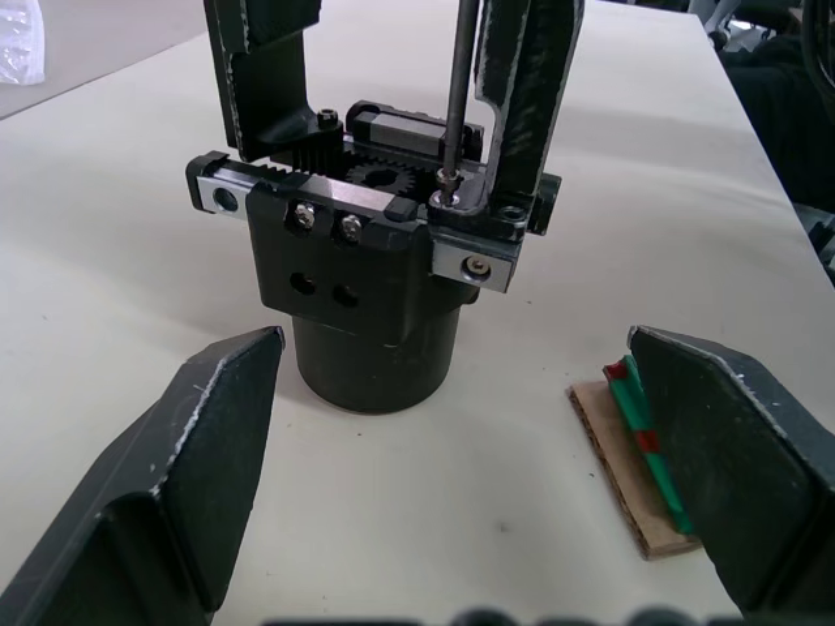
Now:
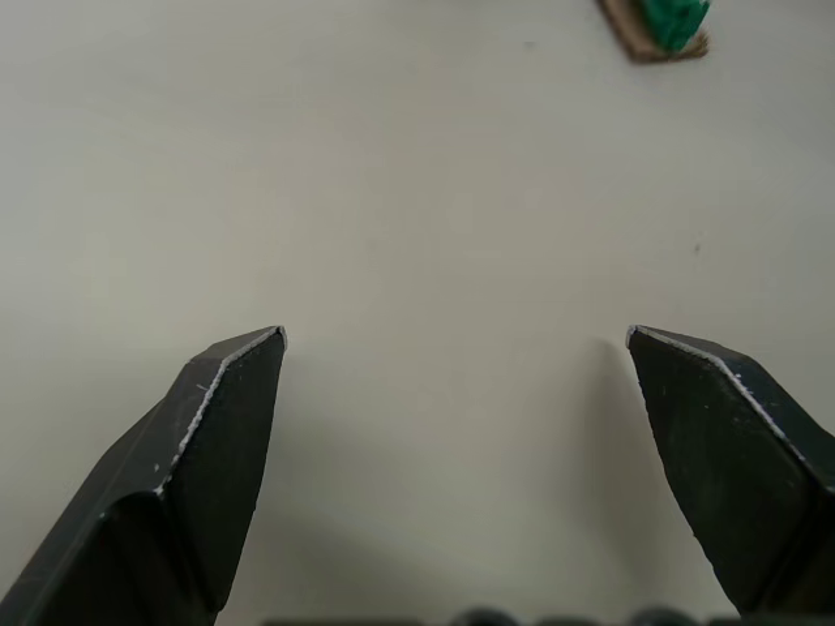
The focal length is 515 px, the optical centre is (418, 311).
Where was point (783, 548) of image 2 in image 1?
on the gripper
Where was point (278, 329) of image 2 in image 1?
on the gripper
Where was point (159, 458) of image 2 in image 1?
on the gripper
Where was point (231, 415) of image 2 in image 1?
on the gripper
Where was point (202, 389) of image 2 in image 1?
on the gripper
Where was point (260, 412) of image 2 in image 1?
on the gripper
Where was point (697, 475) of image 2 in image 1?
on the gripper
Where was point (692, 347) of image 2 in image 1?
on the gripper
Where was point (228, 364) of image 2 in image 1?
on the gripper
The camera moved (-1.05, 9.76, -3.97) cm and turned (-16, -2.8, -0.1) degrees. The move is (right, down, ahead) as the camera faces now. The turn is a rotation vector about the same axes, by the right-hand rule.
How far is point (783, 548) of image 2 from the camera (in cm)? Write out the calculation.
In image 1: it moves with the camera, so can't triangulate
Estimated depth ≈ 6.1 cm
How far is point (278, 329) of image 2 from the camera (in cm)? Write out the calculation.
In image 1: it moves with the camera, so can't triangulate
Estimated depth ≈ 9.1 cm
